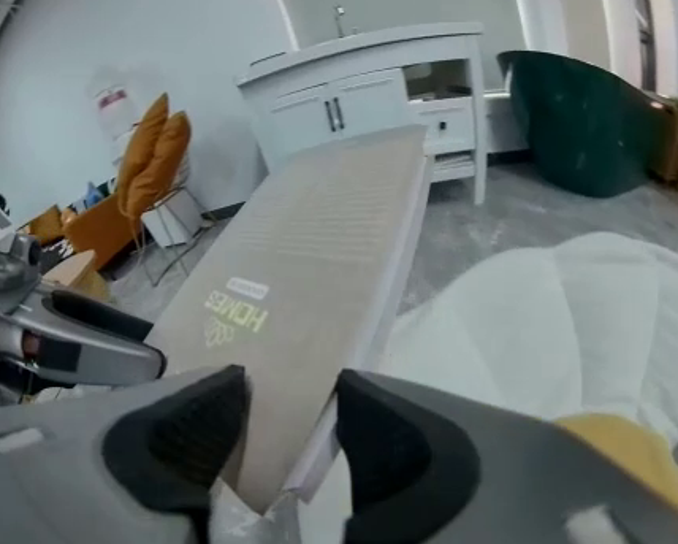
the surface at (209, 292) depth value (cm) = 13.6
the surface at (350, 64) range from camera (cm) = 69.7
the surface at (317, 111) / the surface at (224, 202) distance (cm) = 107.5
the surface at (317, 111) observed depth (cm) = 80.8
the surface at (268, 367) distance from viewpoint (cm) = 10.5
depth to the surface at (320, 416) (cm) = 9.0
distance from camera to the surface at (224, 202) (cm) = 155.8
